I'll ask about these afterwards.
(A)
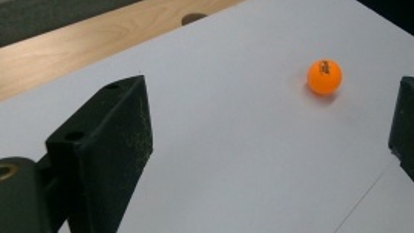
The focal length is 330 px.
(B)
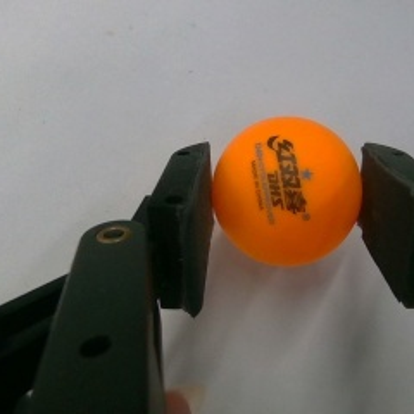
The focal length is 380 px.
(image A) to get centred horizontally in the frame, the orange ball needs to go left.
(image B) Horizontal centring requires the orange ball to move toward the left.
